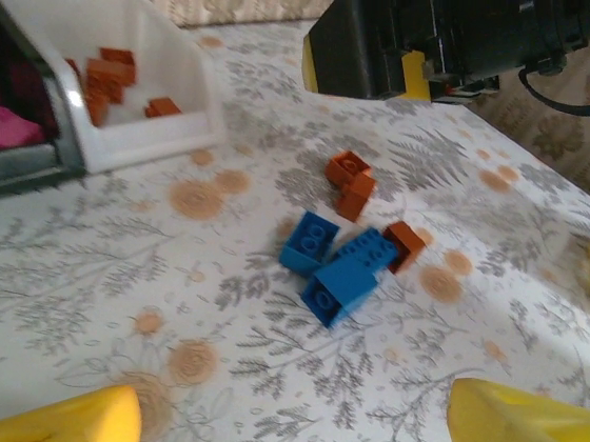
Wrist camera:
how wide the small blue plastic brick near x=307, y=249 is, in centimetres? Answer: 3.2 cm
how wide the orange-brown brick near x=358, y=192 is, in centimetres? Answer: 2.4 cm
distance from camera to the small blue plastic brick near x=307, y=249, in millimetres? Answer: 305 mm
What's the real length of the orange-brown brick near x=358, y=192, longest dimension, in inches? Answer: 1.7 in
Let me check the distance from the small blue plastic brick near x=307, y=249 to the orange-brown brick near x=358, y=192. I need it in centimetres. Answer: 8.5 cm
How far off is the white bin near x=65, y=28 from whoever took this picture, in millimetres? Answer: 367 mm
